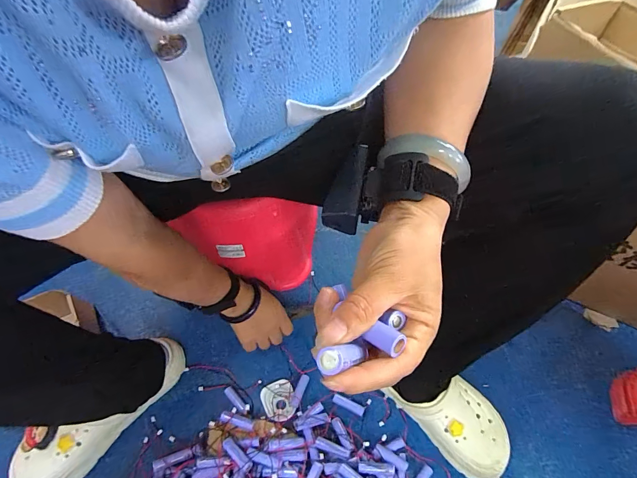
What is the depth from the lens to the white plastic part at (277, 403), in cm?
52.8
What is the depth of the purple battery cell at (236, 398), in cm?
52.7
